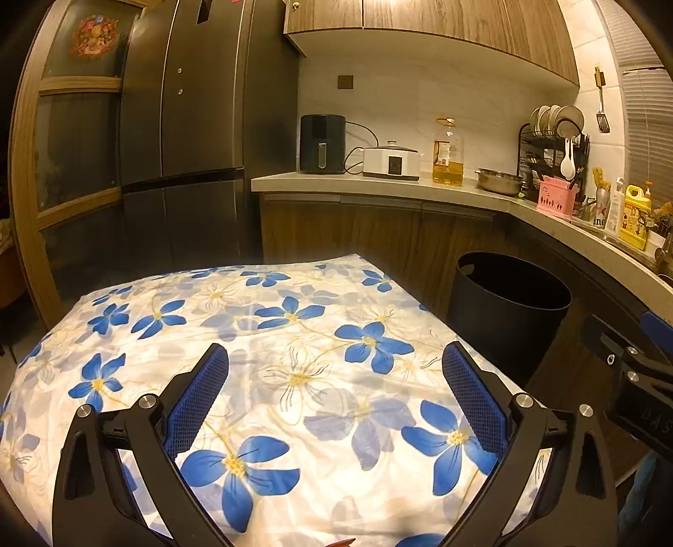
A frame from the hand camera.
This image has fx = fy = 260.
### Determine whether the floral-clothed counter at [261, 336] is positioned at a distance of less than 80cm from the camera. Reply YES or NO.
YES

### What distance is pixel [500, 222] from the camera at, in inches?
32.9in from the camera.

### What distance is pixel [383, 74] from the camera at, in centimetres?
That's 111.3cm.

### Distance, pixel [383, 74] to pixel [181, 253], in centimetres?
That's roughly 139.1cm.

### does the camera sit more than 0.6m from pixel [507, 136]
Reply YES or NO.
YES

